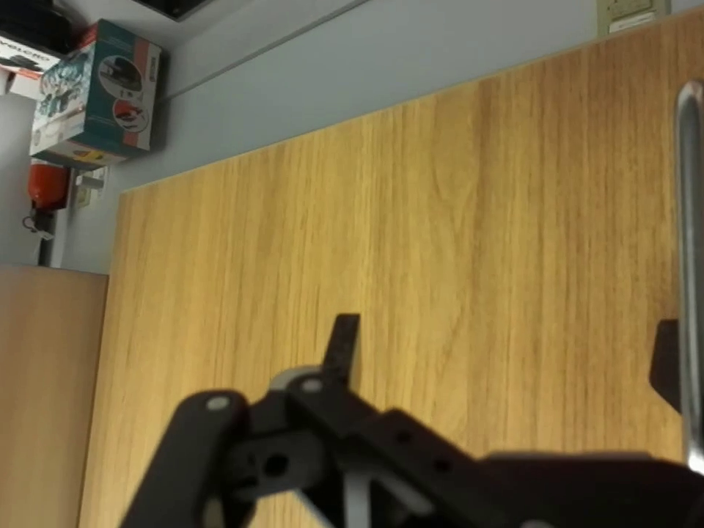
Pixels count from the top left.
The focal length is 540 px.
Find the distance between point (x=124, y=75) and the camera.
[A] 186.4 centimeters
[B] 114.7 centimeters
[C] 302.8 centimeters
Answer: [B] 114.7 centimeters
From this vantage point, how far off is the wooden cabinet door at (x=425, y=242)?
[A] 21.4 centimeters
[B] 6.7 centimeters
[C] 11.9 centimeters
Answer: [A] 21.4 centimeters
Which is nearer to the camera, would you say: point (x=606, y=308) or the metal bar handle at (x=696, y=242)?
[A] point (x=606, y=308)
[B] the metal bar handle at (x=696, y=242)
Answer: [B] the metal bar handle at (x=696, y=242)
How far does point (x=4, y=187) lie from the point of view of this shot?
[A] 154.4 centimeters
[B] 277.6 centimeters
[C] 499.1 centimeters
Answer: [A] 154.4 centimeters
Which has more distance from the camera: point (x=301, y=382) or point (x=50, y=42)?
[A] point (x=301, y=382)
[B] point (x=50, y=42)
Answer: [B] point (x=50, y=42)
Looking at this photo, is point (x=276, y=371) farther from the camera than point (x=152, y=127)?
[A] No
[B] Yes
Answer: [A] No
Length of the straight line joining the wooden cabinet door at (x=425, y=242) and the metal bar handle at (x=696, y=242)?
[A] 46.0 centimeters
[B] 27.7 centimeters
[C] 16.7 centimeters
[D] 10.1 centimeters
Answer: [D] 10.1 centimeters
